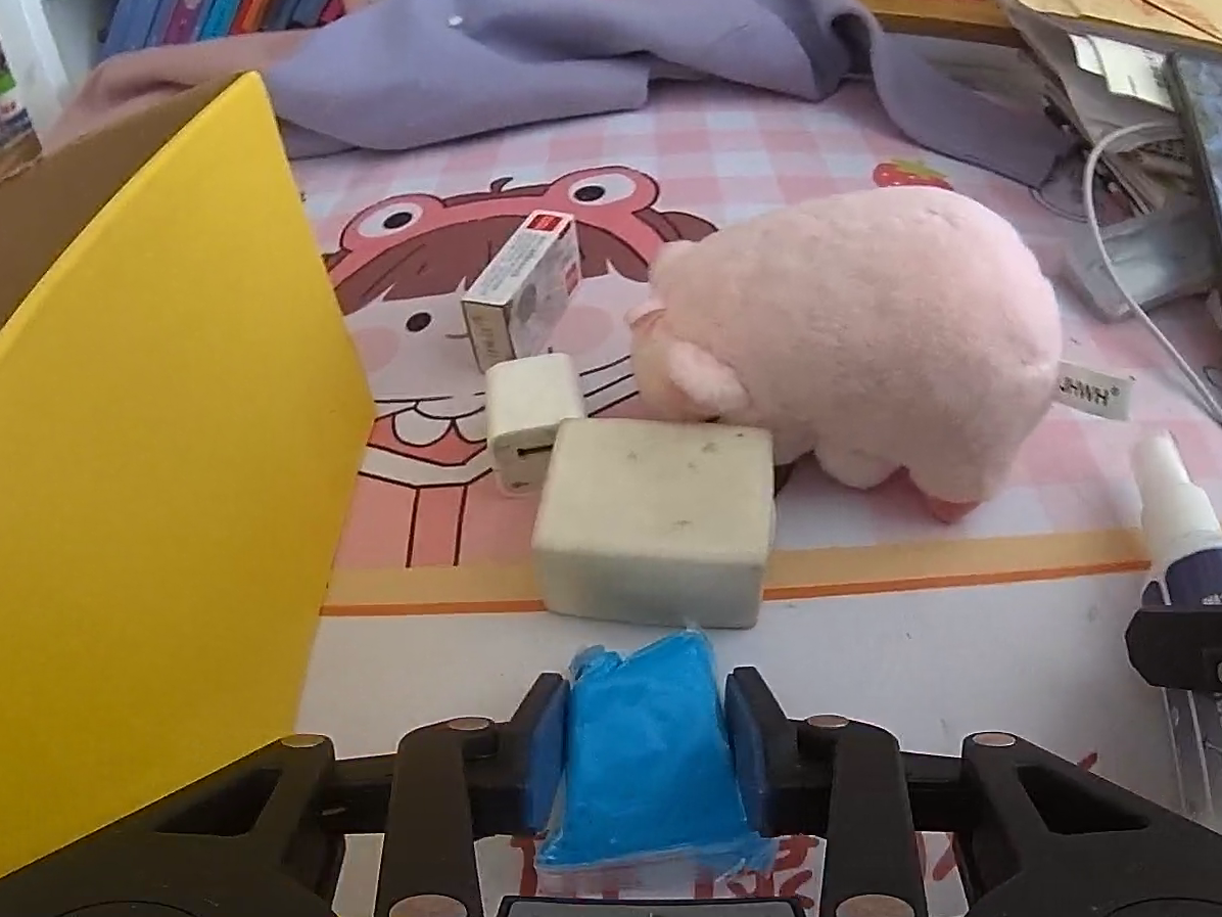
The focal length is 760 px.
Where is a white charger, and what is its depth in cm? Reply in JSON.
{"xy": [535, 394], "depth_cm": 19.9}
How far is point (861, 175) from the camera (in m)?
0.320
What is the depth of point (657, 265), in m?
0.191
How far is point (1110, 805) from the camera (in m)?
0.071
